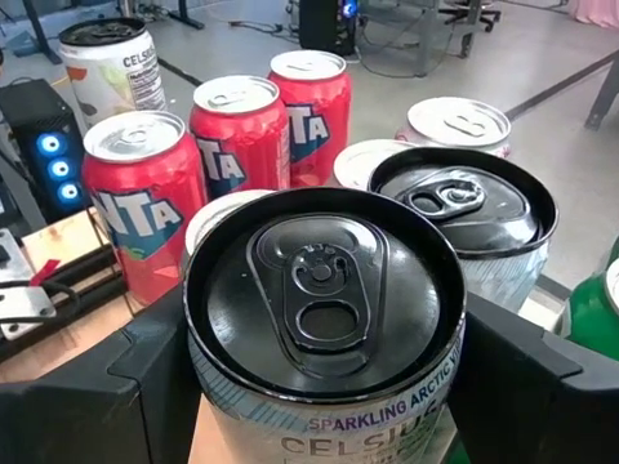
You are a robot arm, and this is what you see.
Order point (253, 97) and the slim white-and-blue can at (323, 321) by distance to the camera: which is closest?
The slim white-and-blue can at (323, 321).
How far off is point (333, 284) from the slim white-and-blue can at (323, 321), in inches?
0.3 in.
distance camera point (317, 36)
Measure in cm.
331.8 cm.
